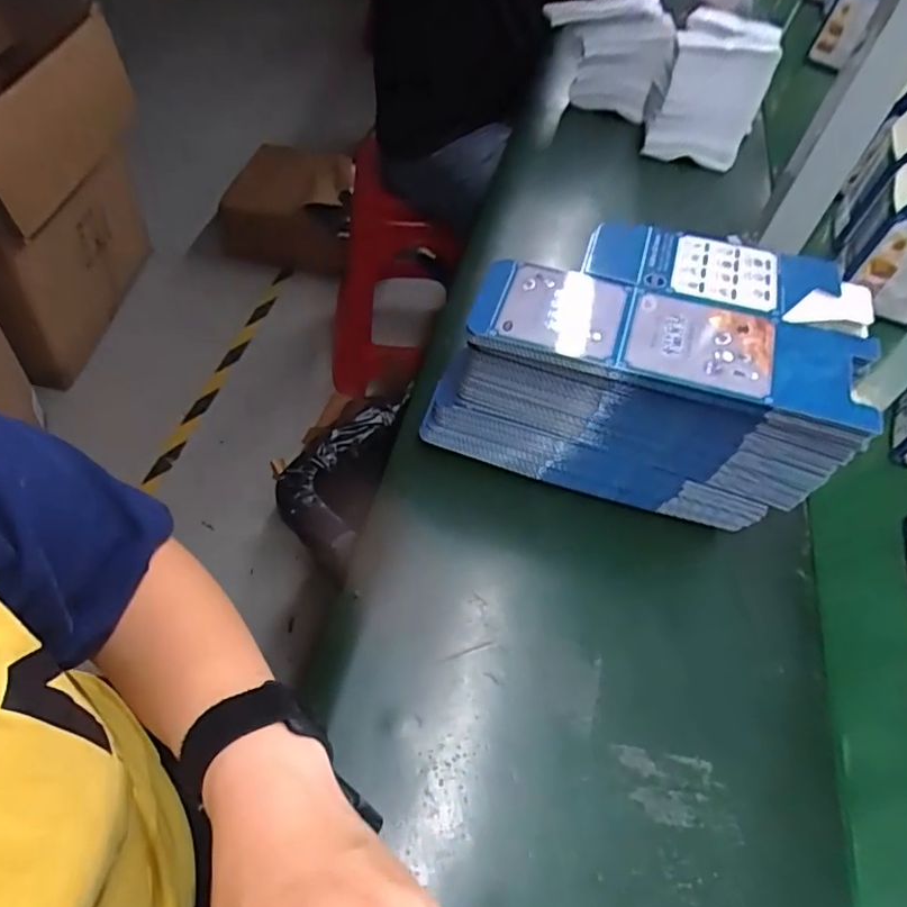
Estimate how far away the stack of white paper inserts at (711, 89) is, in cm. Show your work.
Edge pixels: (735, 13), (672, 161)
Physical size ≈ 19.0 cm
Size in pixels = sqrt((735 - 672)^2 + (161 - 13)^2) = 161 px
Focal length ≈ 630 px
Distance from the camera = focal length * physical size / size in pixels = 630 * 19.0 / 161 = 74.3 cm
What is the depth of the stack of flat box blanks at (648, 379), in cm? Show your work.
Edge pixels: (467, 316), (881, 426)
Physical size ≈ 31.5 cm
Size in pixels = sqrt((881 - 467)^2 + (426 - 316)^2) = 428 px
Distance from the camera = focal length * physical size / size in pixels = 630 * 31.5 / 428 = 46.4 cm
